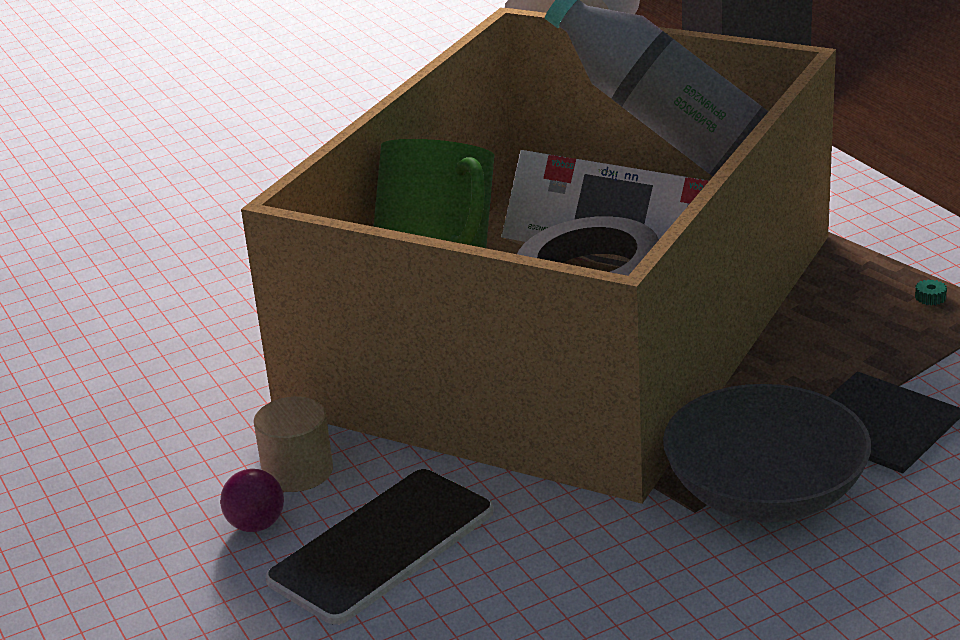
The bowl near (767, 451) sits 1204 millimeters from the camera.
Of the two, the spot at (206, 551) and the gear near (930, 292), the one nearest the camera is the spot at (206, 551).
The range from the camera to the cylinder near (294, 442) is 1191 millimeters.
